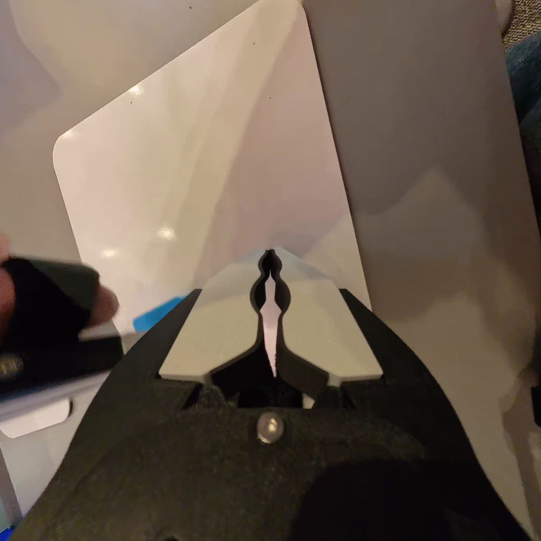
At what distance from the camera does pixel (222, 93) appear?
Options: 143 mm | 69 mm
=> 143 mm
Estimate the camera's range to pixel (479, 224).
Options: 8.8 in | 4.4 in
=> 4.4 in
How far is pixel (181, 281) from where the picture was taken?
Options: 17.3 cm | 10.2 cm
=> 17.3 cm
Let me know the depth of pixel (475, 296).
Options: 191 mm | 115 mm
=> 115 mm
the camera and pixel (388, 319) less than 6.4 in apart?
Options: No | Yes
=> Yes
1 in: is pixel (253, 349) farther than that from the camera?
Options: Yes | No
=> Yes
